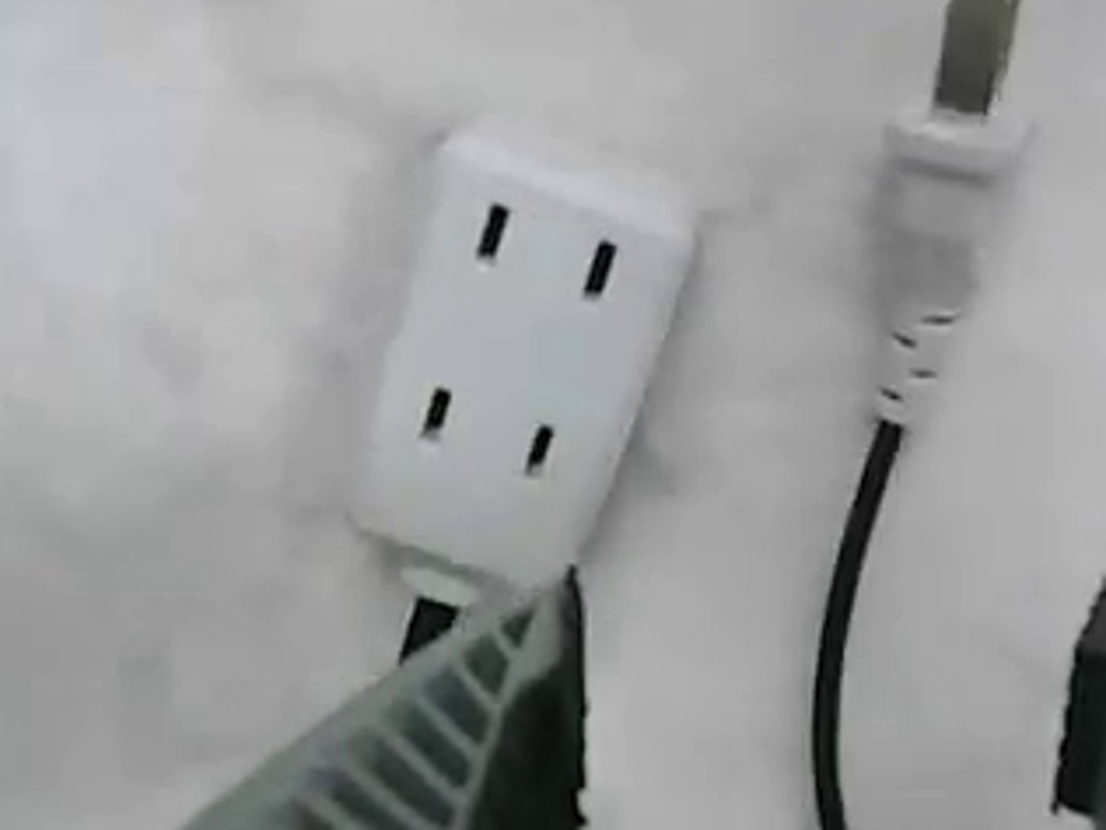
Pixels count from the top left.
[request] How wide should I open the fingers to get around the white outlet block at x=530, y=351? A rough figure will do.
[reply] 3 centimetres
[request] What's the spatial distance between the loose two-prong plug at x=957, y=145 and the white outlet block at x=530, y=351?
(1) 6 centimetres (2) 12 centimetres
[reply] (1) 6 centimetres
[request] Work out how far the white outlet block at x=530, y=351 is from the camera's viewpoint.
(1) 31 centimetres (2) 18 centimetres (3) 10 centimetres
[reply] (2) 18 centimetres
[request] distance from camera to the loose two-prong plug at x=957, y=145?
(1) 8 centimetres (2) 27 centimetres (3) 12 centimetres (4) 18 centimetres
[reply] (4) 18 centimetres
